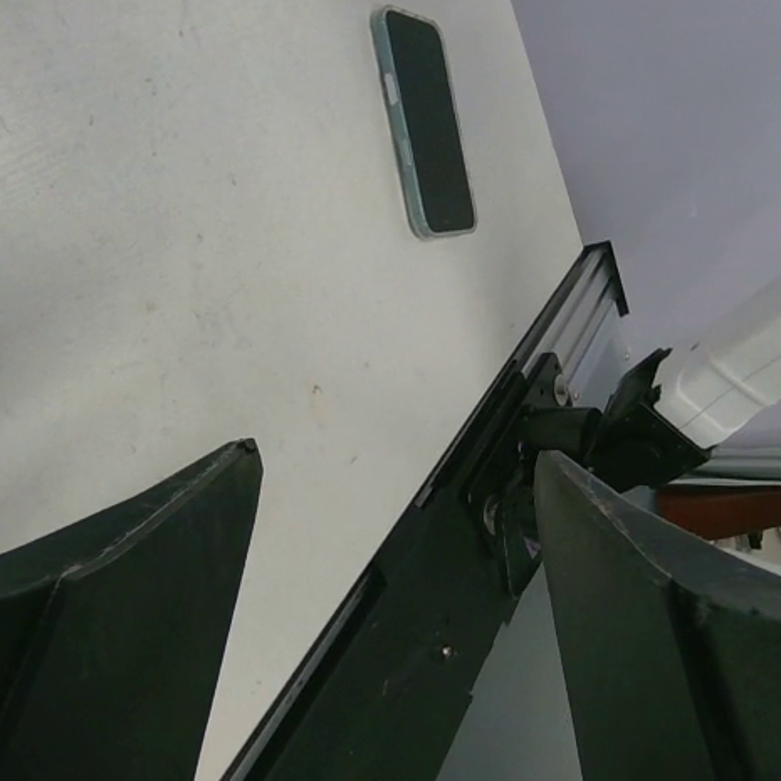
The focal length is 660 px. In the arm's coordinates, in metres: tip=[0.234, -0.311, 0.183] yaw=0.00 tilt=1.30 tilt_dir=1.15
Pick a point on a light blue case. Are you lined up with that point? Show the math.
Light blue case: at (388, 74)
Spot straight below the gripper: (43, 476)
Gap right in the image ≈ 0.175 m
Gap up in the image ≈ 0.263 m
Image right, in the arm's axes = (cos(yaw), sin(yaw)) = (cos(0.00), sin(0.00)) = (1.000, 0.000)
Image up, in the arm's axes = (-sin(yaw), cos(yaw)) = (0.000, 1.000)
Move = gap right * image right + gap up * image up = 0.175 * (1.000, 0.000) + 0.263 * (0.000, 1.000) = (0.175, 0.263) m
New position = tip + move = (0.234, -0.311) + (0.175, 0.263) = (0.409, -0.048) m
Length of the move = sqrt(0.175^2 + 0.263^2) = 0.316 m
Lined up (within 0.02 m)? 0.316 >= 0.02, so no
